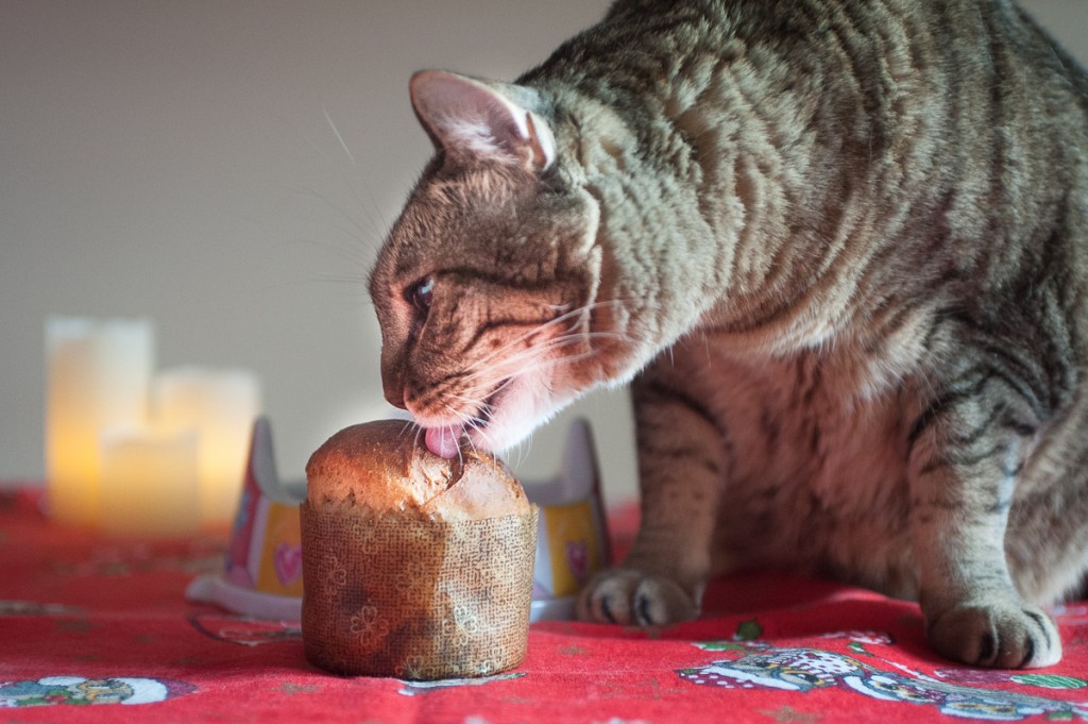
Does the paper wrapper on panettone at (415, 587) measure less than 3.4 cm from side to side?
nope
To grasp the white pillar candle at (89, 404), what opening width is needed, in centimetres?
Somewhere near 6.1 cm.
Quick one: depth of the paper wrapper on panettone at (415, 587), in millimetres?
Somewhere near 536 mm.
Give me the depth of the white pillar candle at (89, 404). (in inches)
Somewhere near 38.6 in.
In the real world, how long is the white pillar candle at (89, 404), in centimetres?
I make the white pillar candle at (89, 404) about 12.4 cm.
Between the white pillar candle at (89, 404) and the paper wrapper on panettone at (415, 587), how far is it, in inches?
19.8 in
